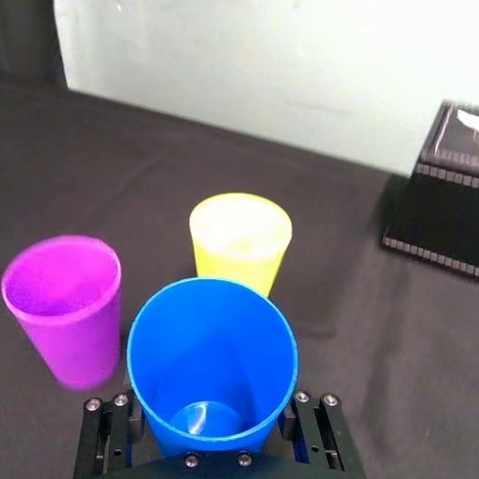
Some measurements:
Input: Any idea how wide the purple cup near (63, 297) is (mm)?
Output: Approximately 56 millimeters
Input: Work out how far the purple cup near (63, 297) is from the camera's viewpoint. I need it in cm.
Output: Approximately 26 centimeters
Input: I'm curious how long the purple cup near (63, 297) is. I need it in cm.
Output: Approximately 9 centimeters
